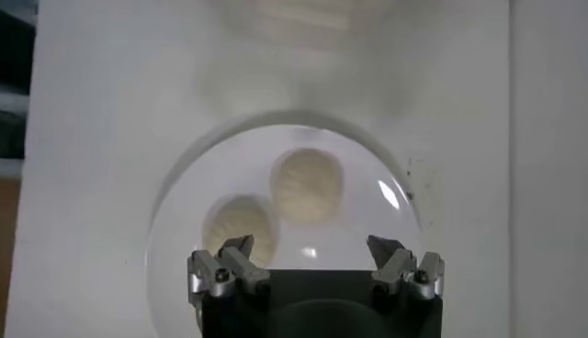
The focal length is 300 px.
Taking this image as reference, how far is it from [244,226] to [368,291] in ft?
0.694

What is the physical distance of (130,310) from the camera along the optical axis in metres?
0.323

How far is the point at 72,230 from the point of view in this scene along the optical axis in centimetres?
31.9

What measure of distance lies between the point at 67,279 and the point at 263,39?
0.342 metres

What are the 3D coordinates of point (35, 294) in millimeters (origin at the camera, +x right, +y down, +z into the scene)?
(-272, 129, 311)

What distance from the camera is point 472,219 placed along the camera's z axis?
38.6 cm

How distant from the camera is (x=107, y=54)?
0.334 metres

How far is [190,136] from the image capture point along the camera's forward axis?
34.2 cm

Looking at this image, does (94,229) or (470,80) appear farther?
(470,80)

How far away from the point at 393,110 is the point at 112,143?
13.06 inches

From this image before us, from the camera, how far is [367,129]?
0.372 meters

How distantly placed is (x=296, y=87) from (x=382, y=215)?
18.3cm

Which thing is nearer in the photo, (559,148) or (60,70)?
(60,70)

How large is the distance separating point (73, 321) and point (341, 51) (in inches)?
16.76

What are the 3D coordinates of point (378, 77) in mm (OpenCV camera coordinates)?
(103, -116, 377)

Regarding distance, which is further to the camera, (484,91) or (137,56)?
(484,91)

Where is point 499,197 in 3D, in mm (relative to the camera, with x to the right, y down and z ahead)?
(266, 35, 393)

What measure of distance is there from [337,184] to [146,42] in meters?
0.273

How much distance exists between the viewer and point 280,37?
1.188ft

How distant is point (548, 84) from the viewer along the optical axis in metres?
0.379

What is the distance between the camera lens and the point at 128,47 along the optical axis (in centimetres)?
33.7
